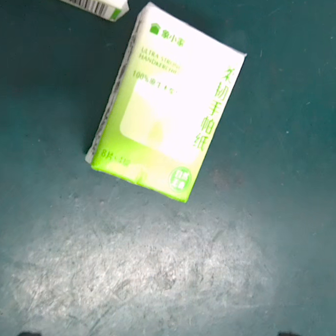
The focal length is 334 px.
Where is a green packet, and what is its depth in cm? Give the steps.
Pixel: (166, 104)
Edge pixels: (114, 82), (218, 124)
Apparent size = √((218 − 114)² + (124 − 82)²) = 112 px
Real size ≈ 5.1 cm
Depth = focal length × real size / apparent size = 334 × 5.1 / 112 = 15.2 cm
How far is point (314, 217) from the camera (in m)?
0.217
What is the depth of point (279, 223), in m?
0.211
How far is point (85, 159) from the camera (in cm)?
16.6
